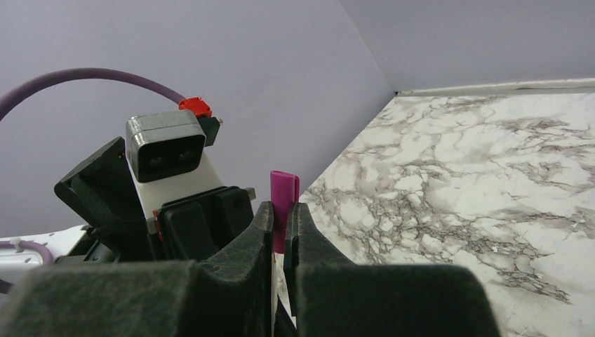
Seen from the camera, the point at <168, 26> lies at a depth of 62 centimeters.
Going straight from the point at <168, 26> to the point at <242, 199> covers 56 centimeters.
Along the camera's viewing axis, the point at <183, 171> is 21 centimeters out.
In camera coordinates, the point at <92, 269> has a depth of 3 centimeters.
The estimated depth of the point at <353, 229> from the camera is 57 centimeters.
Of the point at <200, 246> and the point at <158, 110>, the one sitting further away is the point at <158, 110>.
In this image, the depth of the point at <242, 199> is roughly 21 centimeters.
